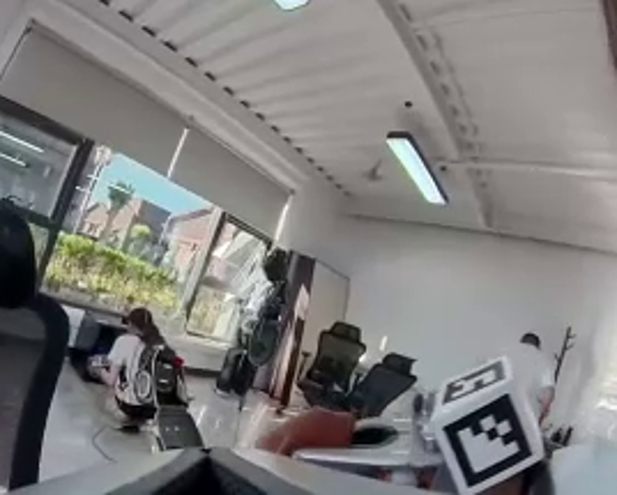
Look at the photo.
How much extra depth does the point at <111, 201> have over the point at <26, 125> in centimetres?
73 cm
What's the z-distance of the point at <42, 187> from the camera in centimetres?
245 cm
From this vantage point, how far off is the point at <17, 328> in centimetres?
42 cm
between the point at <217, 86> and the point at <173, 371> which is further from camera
the point at <217, 86>
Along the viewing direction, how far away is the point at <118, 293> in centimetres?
314 cm
